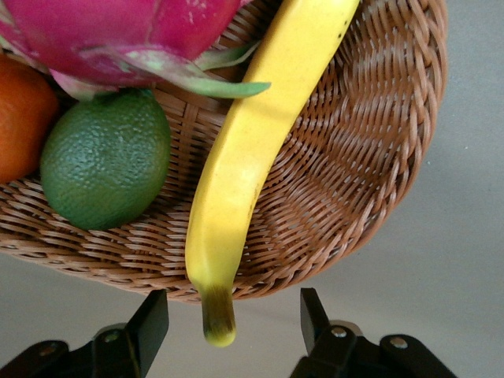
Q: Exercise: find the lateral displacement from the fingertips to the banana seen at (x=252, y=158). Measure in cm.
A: right: 1.0
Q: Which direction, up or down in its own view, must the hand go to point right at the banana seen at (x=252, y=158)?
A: up
